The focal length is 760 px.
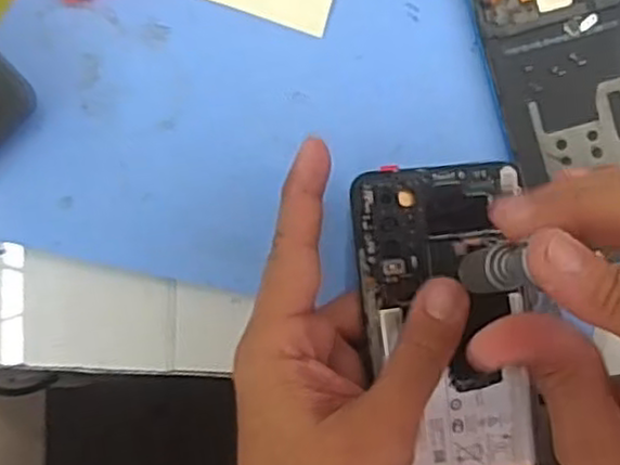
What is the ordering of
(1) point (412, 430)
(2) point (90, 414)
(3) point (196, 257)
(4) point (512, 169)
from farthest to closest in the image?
(2) point (90, 414)
(3) point (196, 257)
(4) point (512, 169)
(1) point (412, 430)

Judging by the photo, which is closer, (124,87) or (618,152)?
(618,152)

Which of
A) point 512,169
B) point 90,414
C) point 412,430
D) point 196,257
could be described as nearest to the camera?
point 412,430

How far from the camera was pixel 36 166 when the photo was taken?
36.3 cm

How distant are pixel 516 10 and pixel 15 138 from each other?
223 millimetres

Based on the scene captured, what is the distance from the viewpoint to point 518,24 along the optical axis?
1.116 feet

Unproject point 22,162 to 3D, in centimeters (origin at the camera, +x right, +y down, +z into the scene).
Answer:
(-11.9, -2.8, 36.3)

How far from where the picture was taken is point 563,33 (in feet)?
1.106

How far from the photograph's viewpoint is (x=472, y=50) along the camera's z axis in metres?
0.342

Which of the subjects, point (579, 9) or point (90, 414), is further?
point (90, 414)

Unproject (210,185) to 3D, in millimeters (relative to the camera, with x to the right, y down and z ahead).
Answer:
(-41, -19, 351)

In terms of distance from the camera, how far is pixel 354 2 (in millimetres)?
353

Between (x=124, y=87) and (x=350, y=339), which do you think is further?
(x=124, y=87)

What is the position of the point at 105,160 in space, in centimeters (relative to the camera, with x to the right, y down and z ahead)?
(-8.5, -2.9, 36.0)

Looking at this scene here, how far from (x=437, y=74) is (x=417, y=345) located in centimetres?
13.1

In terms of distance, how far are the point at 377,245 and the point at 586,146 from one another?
10.8cm

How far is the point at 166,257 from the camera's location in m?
0.357

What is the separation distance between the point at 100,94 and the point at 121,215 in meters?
0.053

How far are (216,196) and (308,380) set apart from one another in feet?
0.334

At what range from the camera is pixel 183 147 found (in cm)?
35.4

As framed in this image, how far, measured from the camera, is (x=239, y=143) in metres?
0.353

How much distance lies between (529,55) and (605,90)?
0.037 metres

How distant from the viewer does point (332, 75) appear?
354 mm
